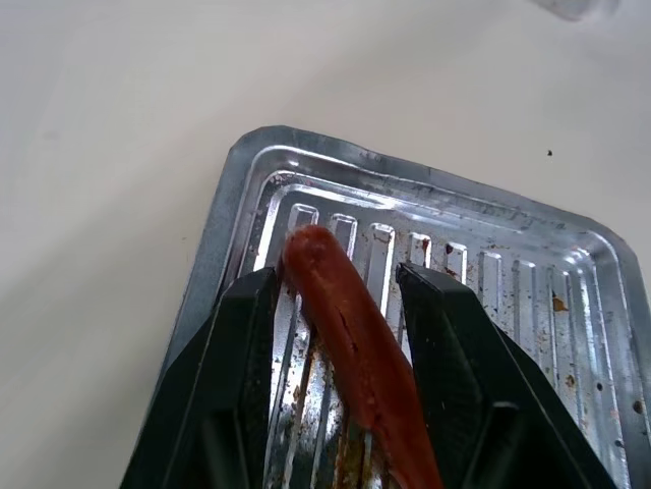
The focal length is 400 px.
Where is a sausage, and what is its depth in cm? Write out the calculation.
Pixel: (376, 384)
Edges: (337, 374), (398, 345)
Apparent size = sqrt((398 - 337)^2 + (374 - 345)^2) = 68 px
Physical size ≈ 1.8 cm
Distance from the camera = focal length * physical size / apparent size = 400 * 1.8 / 68 = 10.6 cm
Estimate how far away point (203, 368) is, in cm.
6.3
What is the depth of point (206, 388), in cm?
6.0
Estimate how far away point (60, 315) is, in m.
0.111
